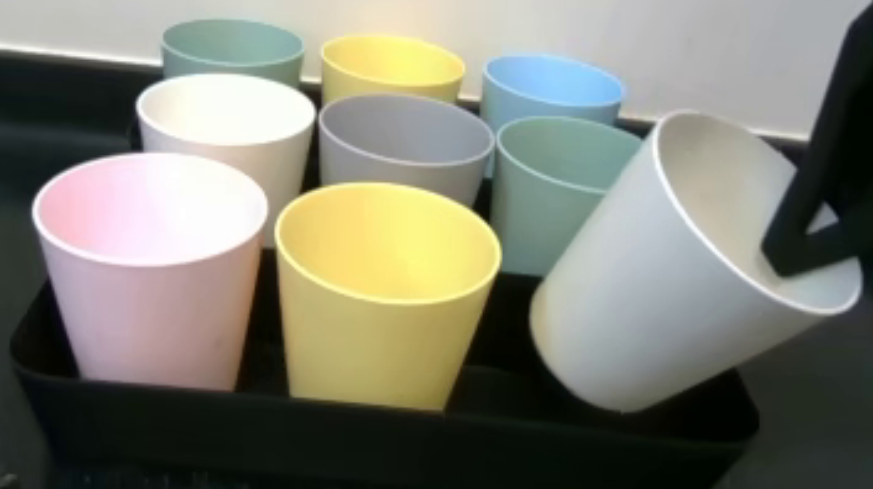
**Question:** What gripper opening do I need for the yellow cup at (387,248), in millimetres?
**Answer:** 67

**Question:** Measured side to side, is the pink cup at (149,221) larger than 100 mm? Write 1 for yes and 0 for no.
**Answer:** 0

**Question:** Which is nearer to us in this shot, the green cup at (211,45) or the black tray at (518,443)?
**Answer:** black tray

**Question:** Depth to the pink cup at (149,221), please. (Unit: millimetres)
**Answer:** 299

**Question:** Depth estimate for the yellow cup at (387,248), please. (Unit: millimetres)
**Answer:** 311

